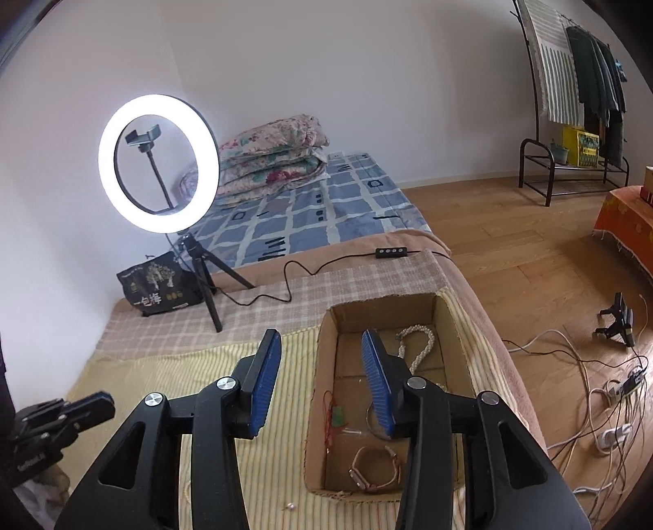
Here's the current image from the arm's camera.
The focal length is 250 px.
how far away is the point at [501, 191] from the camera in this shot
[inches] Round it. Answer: 51 inches.
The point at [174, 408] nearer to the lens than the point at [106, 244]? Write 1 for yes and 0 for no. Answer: 1
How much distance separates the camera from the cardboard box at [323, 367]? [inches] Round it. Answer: 12 inches.
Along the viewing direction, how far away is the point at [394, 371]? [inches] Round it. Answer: 3 inches.
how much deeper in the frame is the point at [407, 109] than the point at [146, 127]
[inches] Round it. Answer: 39 inches.
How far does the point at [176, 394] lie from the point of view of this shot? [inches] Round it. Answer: 14 inches.
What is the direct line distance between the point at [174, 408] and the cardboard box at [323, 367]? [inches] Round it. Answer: 10 inches.
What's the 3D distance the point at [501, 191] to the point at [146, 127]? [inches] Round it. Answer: 72 inches.
